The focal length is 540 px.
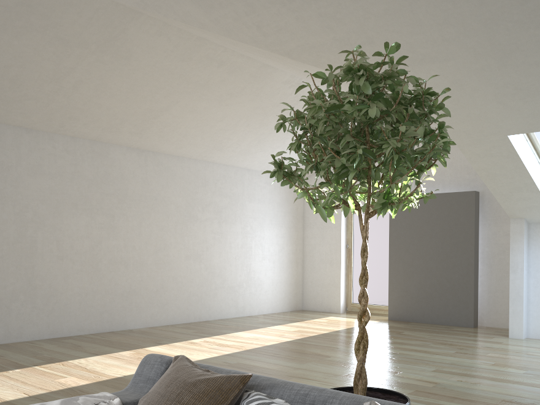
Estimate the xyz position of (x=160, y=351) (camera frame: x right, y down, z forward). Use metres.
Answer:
(-1.30, 1.77, 6.46)

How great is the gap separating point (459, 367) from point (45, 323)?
17.6ft

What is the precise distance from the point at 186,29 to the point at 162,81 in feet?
3.59

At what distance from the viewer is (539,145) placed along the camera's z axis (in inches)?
254

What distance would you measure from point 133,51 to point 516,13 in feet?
13.7

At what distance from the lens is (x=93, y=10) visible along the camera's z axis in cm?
589

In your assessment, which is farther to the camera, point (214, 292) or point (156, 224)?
point (214, 292)

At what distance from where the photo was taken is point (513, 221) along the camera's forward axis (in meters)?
7.56

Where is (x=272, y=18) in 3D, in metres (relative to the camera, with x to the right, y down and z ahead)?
(0.03, -1.70, 5.28)

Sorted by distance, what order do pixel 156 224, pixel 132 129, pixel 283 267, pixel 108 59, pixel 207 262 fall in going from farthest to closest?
pixel 283 267 > pixel 207 262 > pixel 156 224 > pixel 132 129 > pixel 108 59

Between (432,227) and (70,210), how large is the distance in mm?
5703

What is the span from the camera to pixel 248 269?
33.6ft

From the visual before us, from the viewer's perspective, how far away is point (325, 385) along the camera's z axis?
471 cm

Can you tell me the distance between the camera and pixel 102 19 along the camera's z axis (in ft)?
19.8

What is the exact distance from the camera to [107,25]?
6127mm

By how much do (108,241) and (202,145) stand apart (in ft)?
7.11

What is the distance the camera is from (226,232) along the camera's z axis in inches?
390

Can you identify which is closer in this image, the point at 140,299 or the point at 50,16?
the point at 50,16

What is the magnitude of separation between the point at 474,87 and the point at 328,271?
6.27 metres

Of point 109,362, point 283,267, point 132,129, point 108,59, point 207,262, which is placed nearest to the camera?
point 109,362

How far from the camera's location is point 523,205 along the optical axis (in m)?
7.16

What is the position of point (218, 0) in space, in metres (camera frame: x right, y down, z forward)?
(-0.47, -1.84, 5.28)
